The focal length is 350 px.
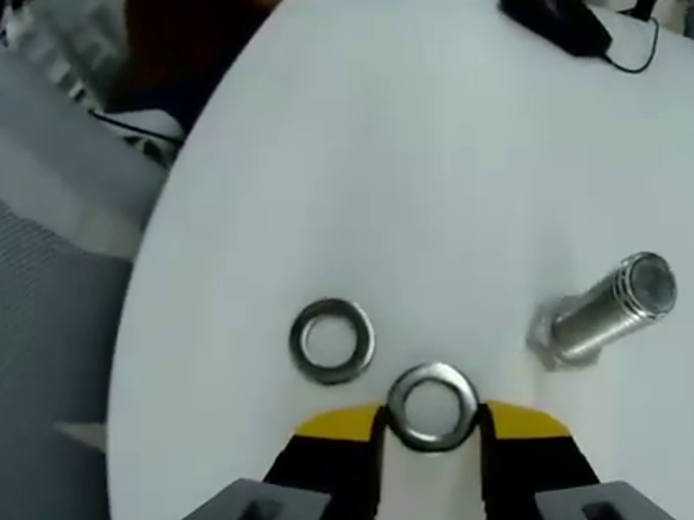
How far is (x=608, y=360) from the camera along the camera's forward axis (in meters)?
0.11

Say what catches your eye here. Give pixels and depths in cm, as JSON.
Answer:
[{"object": "flat steel washer", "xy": [434, 409], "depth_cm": 12.1}, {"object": "upright cylindrical bolt", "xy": [603, 314], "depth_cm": 7.5}]

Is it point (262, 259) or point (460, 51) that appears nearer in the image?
point (262, 259)

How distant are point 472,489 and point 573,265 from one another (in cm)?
10.6

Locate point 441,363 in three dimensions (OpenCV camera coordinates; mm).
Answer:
(35, 41, 127)

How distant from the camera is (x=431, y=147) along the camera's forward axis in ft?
0.56

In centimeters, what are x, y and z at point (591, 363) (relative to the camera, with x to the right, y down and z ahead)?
(9.7, 4.4, 11.0)

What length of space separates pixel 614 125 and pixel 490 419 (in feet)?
0.63

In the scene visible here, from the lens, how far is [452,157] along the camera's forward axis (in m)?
0.17

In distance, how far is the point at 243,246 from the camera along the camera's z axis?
0.559ft

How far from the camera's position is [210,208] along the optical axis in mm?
187

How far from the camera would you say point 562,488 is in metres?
0.05

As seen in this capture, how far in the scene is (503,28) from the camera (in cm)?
21.3

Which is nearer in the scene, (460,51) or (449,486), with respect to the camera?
(449,486)

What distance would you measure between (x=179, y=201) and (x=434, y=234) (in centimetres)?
15.3

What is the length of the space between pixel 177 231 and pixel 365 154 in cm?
11.6

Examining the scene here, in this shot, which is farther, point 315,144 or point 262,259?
point 315,144

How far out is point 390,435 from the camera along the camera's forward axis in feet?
0.40
